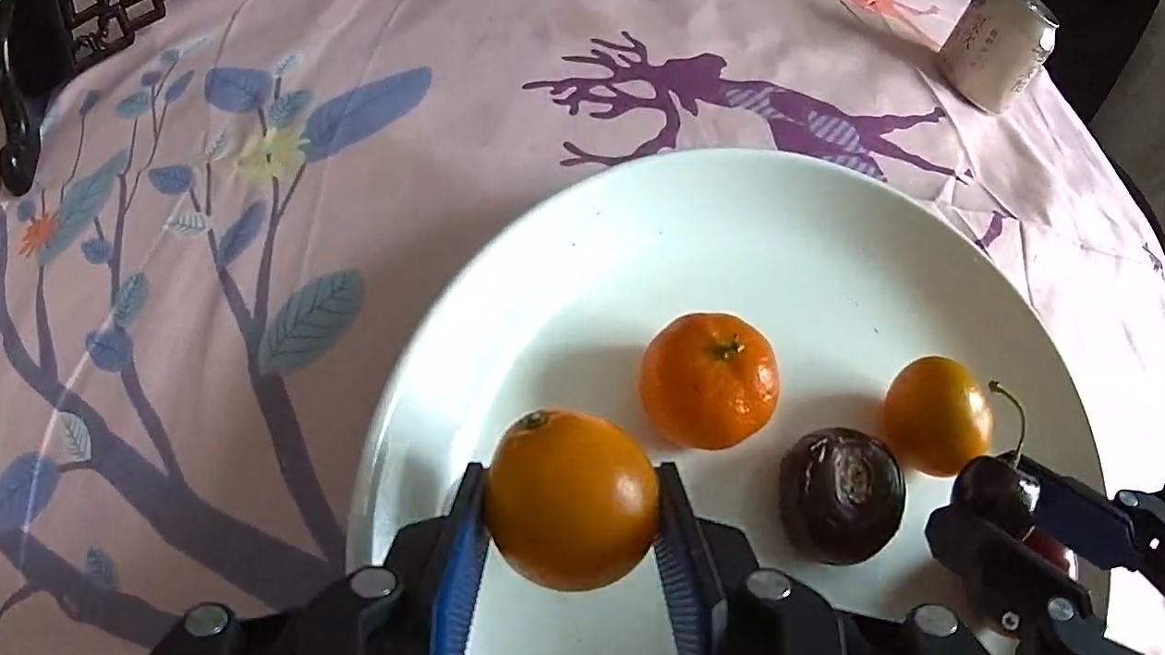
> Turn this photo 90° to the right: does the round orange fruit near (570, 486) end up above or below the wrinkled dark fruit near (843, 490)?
above
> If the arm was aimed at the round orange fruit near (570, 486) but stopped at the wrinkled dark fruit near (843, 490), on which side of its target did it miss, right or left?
right
